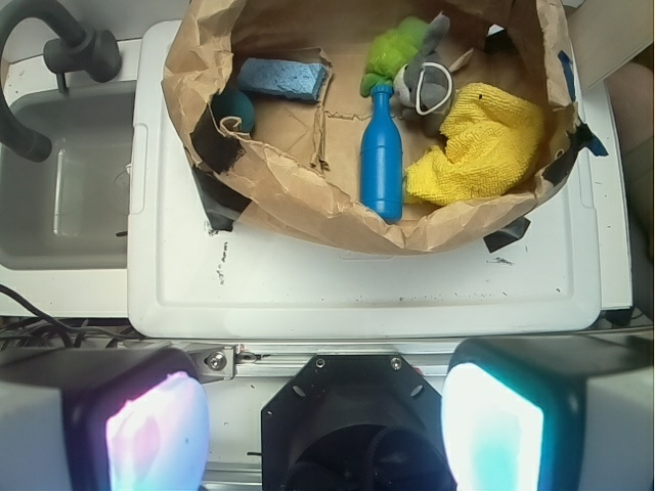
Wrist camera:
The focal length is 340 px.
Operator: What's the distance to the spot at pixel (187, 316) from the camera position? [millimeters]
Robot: 288
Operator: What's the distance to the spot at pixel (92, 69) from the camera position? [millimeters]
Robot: 308
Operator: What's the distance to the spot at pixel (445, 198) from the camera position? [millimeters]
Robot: 250
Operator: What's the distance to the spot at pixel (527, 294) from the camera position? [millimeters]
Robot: 287
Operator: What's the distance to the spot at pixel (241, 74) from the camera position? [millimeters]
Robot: 282
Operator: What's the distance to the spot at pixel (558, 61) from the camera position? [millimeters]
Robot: 174
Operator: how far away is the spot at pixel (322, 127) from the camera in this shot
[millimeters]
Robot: 291
